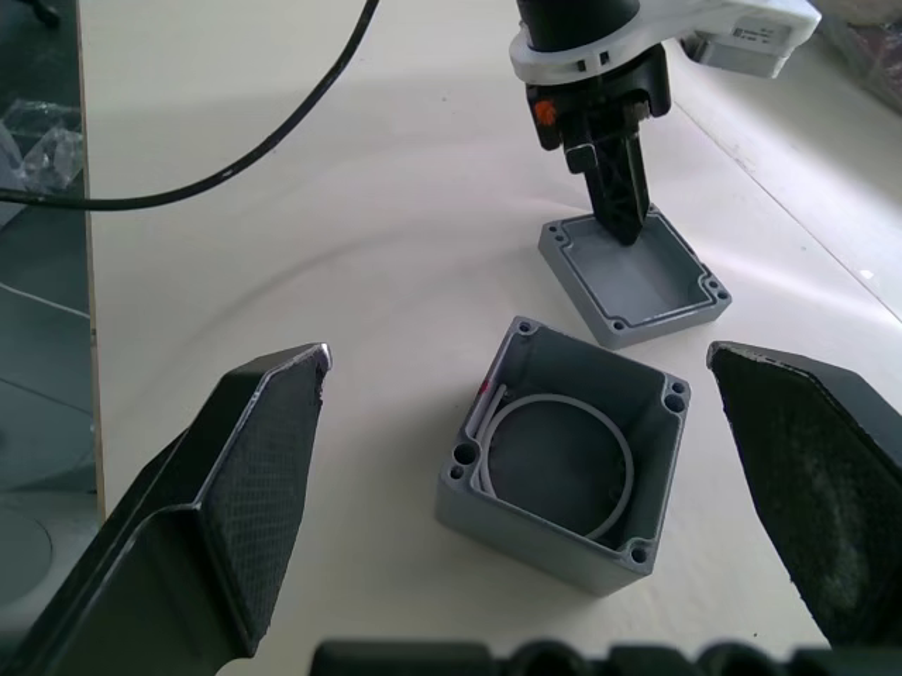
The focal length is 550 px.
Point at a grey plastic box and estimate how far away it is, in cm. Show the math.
Location: (555, 468)
Endpoints: (527, 562), (619, 356)
Apparent size = sqrt((619 - 527)^2 + (562 - 356)^2) = 226 px
Actual size: about 8.1 cm
Distance from the camera = focal length * actual size / apparent size = 550 * 8.1 / 226 = 19.7 cm
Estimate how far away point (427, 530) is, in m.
0.200
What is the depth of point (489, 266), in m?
0.286
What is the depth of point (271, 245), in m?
0.276
